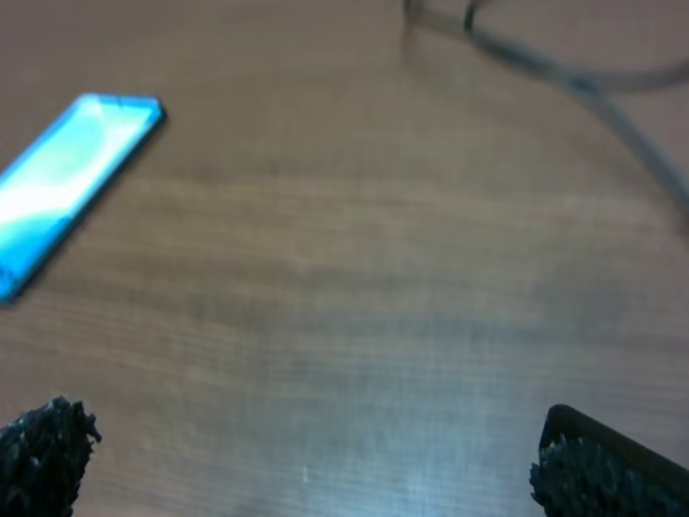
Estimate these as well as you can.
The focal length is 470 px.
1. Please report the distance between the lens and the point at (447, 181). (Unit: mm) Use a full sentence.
The point at (447, 181) lies at roughly 238 millimeters from the camera.
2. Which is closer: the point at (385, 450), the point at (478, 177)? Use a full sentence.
The point at (385, 450) and the point at (478, 177) differ in depth, and the closer of them is the point at (385, 450).
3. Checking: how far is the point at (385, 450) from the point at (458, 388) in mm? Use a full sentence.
distance from the point at (385, 450) to the point at (458, 388) is roughly 35 millimeters
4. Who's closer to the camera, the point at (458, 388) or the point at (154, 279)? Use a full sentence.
In the comparison between the point at (458, 388) and the point at (154, 279), the closer to the camera is the point at (458, 388).
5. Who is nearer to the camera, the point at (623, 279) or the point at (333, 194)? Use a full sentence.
Between the point at (623, 279) and the point at (333, 194), the lens is nearest to the point at (623, 279).
